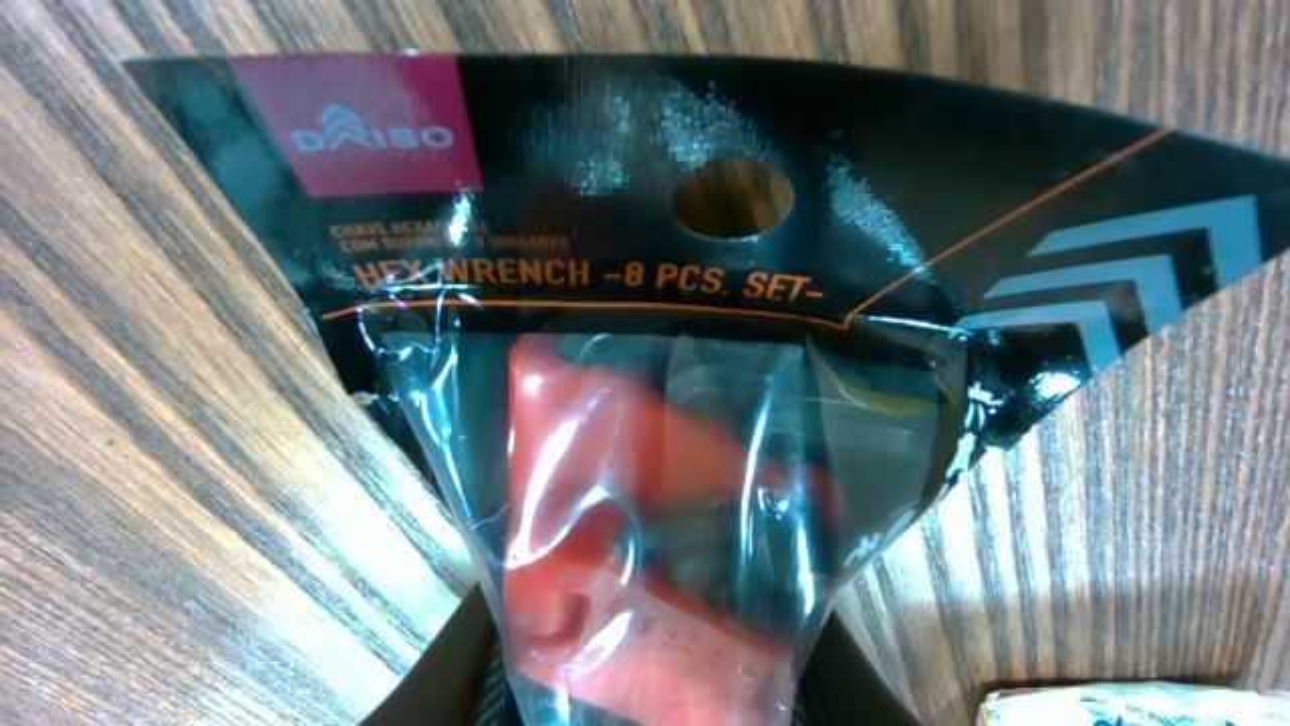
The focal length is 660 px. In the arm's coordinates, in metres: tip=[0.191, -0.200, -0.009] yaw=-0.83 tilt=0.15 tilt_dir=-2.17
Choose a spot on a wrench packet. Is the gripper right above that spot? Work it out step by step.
Wrench packet: pixel (706, 285)
Going straight down, the gripper lands at: (638, 559)
Error right in the picture ~ 0.007 m
Error up in the picture ~ 0.053 m
Picture right, in the arm's axes = (cos(yaw), sin(yaw)) = (cos(-0.83), sin(-0.83)) = (0.675, -0.738)
Picture up, in the arm's axes = (-sin(yaw), cos(yaw)) = (0.738, 0.675)
Move = error right * picture right + error up * picture up = 0.007 * (0.675, -0.738) + 0.053 * (0.738, 0.675) = (0.044, 0.031) m
New position = tip + move = (0.191, -0.200) + (0.044, 0.031) = (0.235, -0.169) m
Length of the move = sqrt(0.044**2 + 0.031**2) = 0.054 m
Lined up (within 0.02 m)? 0.054 >= 0.02, so no
